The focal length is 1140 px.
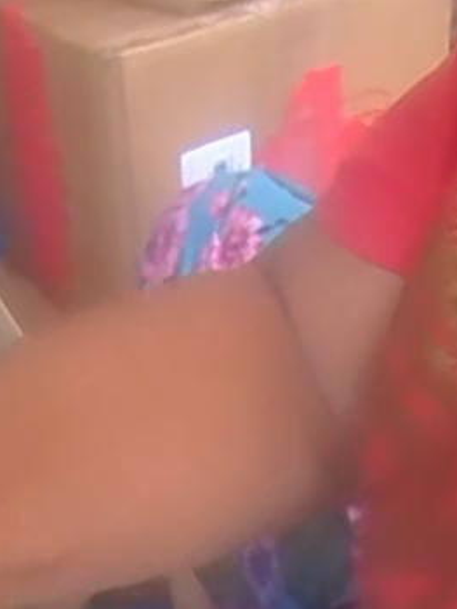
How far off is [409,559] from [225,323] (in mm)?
85

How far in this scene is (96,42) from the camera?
605 millimetres

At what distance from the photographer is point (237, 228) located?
1.831ft

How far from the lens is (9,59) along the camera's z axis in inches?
27.24

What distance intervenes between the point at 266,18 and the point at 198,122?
0.072 m

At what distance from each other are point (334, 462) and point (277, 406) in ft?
0.105

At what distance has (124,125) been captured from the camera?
62.6 centimetres

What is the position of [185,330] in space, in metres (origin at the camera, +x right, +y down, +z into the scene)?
(-0.011, 0.006, 0.296)

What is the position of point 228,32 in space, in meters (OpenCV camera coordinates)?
(0.000, -0.153, 0.635)

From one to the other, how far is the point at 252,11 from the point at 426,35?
14.5 centimetres

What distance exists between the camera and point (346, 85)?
71.2 centimetres

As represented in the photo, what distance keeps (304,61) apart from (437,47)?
4.22 inches

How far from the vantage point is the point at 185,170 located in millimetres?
659

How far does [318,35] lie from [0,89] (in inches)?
8.47

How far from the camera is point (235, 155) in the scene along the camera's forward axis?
2.224 ft

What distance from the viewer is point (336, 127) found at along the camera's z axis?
0.717m

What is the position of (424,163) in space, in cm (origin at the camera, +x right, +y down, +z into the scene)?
(4.6, -3.3, 27.4)

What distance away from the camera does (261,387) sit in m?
0.297
